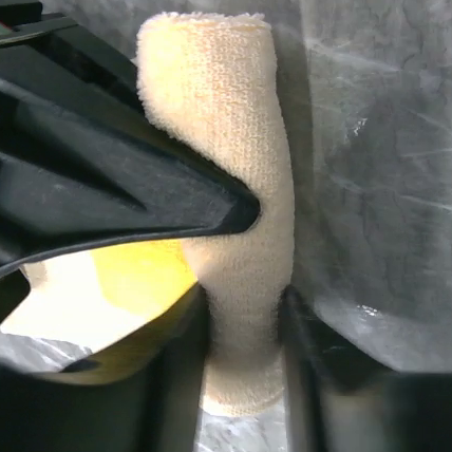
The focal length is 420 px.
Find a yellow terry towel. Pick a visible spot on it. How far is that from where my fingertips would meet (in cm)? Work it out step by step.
Where the fingertips would meet: pixel (247, 291), depth ≈ 14.9 cm
Yellow terry towel: pixel (207, 66), depth ≈ 10.9 cm
Ahead = object depth - fingertip depth = 10.9 - 14.9 = -4.0 cm
Right of the fingertips ≈ -0.9 cm
Down from the fingertips ≈ -6.4 cm
Total distance = √(ahead² + right² + down²) = √((-4.0)² + (-0.9)² + (-6.4)²) = 7.6 cm
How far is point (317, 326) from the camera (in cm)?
10.1
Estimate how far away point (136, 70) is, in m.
0.135
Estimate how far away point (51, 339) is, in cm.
24.2
